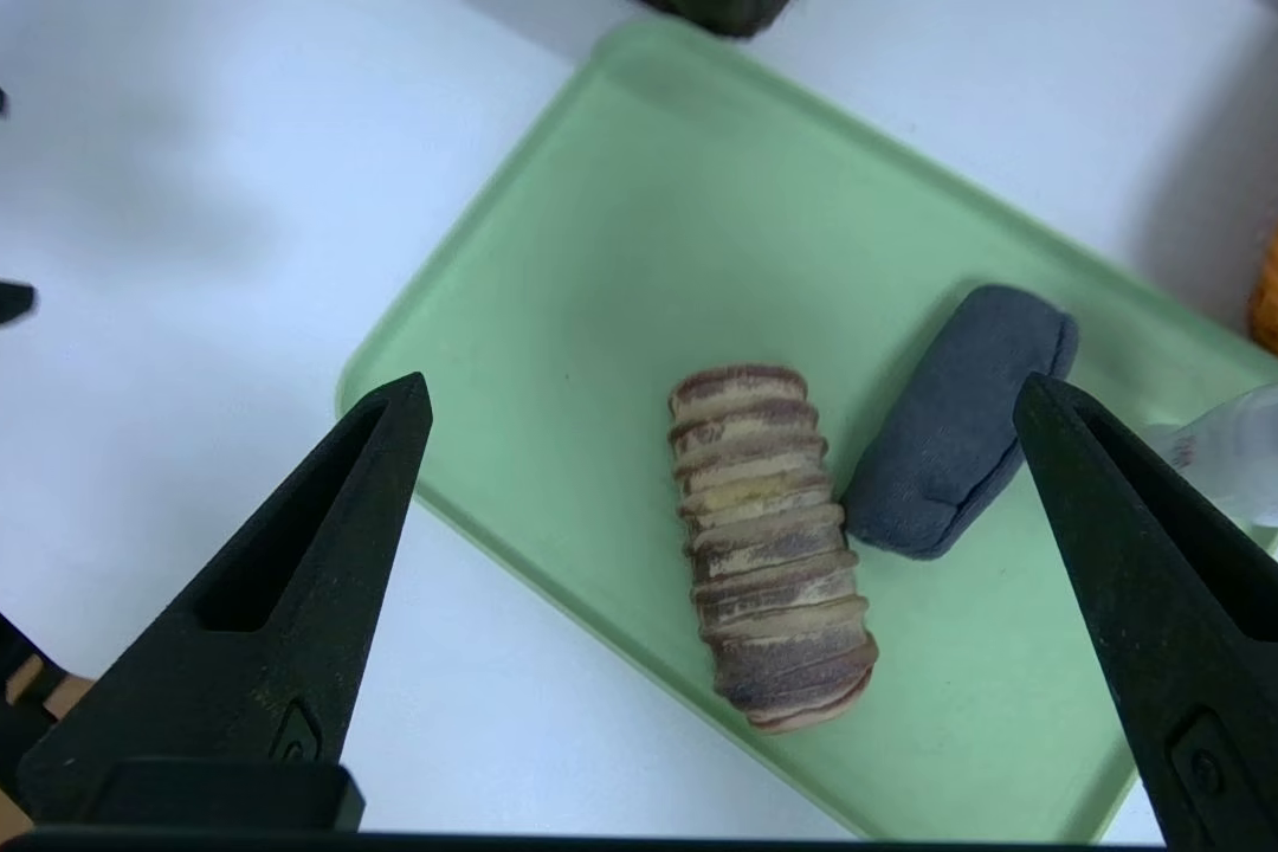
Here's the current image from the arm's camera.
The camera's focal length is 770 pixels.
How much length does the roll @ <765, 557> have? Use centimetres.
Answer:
about 14.7 centimetres
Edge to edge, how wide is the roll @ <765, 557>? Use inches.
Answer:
about 2.5 inches
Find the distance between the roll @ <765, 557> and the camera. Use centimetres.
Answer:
about 30.0 centimetres
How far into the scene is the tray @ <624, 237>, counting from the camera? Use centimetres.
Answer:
about 37.8 centimetres
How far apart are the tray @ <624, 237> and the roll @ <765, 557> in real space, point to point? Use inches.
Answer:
about 6.9 inches
